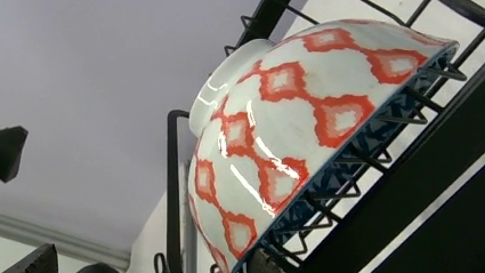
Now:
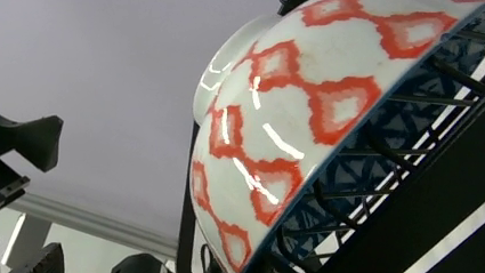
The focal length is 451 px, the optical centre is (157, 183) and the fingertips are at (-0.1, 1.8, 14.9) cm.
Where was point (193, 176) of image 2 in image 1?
[196, 173]
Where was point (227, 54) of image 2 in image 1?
[226, 72]
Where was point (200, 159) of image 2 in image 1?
[207, 157]
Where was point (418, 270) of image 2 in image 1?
[365, 271]
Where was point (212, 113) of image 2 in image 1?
[221, 118]
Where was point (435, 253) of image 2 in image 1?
[379, 257]
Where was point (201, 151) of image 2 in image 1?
[208, 150]
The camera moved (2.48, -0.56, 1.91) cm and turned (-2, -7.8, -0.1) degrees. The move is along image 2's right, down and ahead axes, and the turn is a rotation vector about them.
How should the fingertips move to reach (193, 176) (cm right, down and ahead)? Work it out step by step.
Same point in image 1: (196, 173)
Lens distortion: small
With the camera's turn undone = (196, 173) rotated by (2, 7.8, 0.1) degrees = (259, 157)
Parallax in x = 259 − 193 = 66 px
Pixels from centre = 259 − 157 = 102 px
Depth = (focal length × move right − pixels from centre × move ahead) ÷ parallax = (451 × 2.48 − 102 × 1.91) ÷ 66 = (1118.48 − 194.82) ÷ 66 = 923.66 ÷ 66 = 14.0 cm
Right of the camera = (x − centre x) × depth ÷ focal length = (193 − 157) × 14.0 ÷ 451 = 1.1 cm
Down from the camera = (y − centre y) × depth ÷ focal length = (176 − 183) × 14.0 ÷ 451 = -0.2 cm
Offset = (right, down, depth) − fingertips = (1.1, -0.2, 14.0) − (-0.1, 1.8, 14.9) = (1.2, -2.0, -0.9) cm
Is that point where the fingertips would close? no
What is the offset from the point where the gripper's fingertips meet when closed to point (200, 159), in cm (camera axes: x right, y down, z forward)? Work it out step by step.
Same point in image 1: (207, 157)
Lens distortion: small
With the camera's turn undone = (207, 157) rotated by (2, 7.8, 0.1) degrees = (271, 140)
Parallax in x = 271 − 200 = 71 px
Pixels from centre = 271 − 157 = 114 px
Depth = (focal length × move right − pixels from centre × move ahead) ÷ parallax = (451 × 2.48 − 114 × 1.91) ÷ 71 = (1118.48 − 217.74) ÷ 71 = 900.74 ÷ 71 = 12.7 cm
Right of the camera = (x − centre x) × depth ÷ focal length = (200 − 157) × 12.7 ÷ 451 = 1.2 cm
Down from the camera = (y − centre y) × depth ÷ focal length = (159 − 183) × 12.7 ÷ 451 = -0.7 cm
Offset = (right, down, depth) − fingertips = (1.2, -0.7, 12.7) − (-0.1, 1.8, 14.9) = (1.3, -2.5, -2.2) cm
Is that point where the fingertips would close? no
